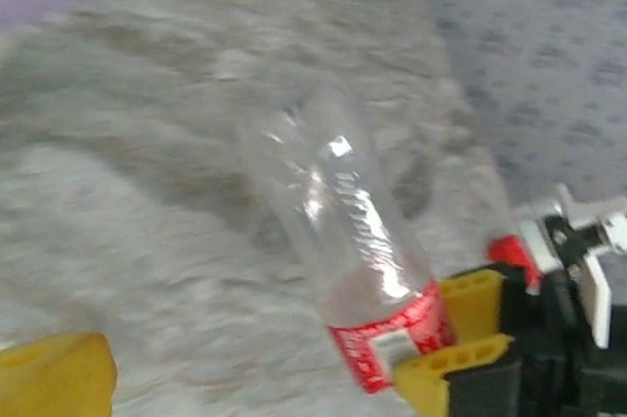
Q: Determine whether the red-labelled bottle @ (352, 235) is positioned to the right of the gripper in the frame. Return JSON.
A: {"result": false}
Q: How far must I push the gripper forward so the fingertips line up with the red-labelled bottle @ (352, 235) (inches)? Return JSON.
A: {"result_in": 6.4}
